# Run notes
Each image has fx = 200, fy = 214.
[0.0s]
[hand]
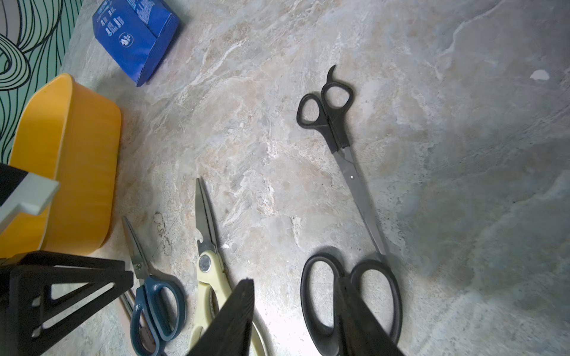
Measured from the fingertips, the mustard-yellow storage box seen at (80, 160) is 0.320 m away.
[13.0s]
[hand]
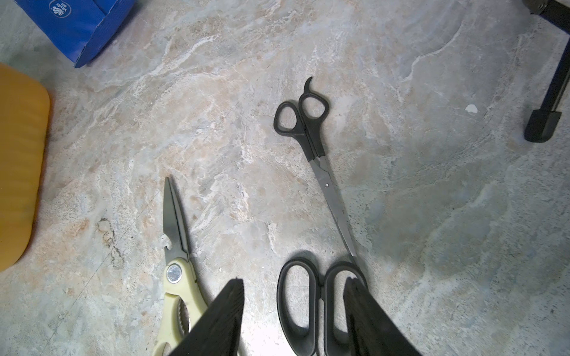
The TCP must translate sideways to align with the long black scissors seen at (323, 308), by 0.026 m to the right.
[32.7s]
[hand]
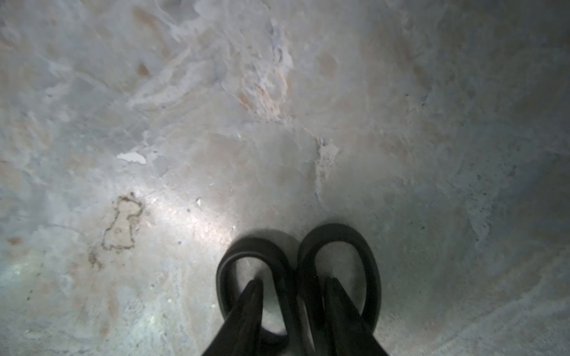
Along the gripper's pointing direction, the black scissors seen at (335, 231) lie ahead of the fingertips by 0.006 m.
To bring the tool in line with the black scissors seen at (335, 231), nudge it right.
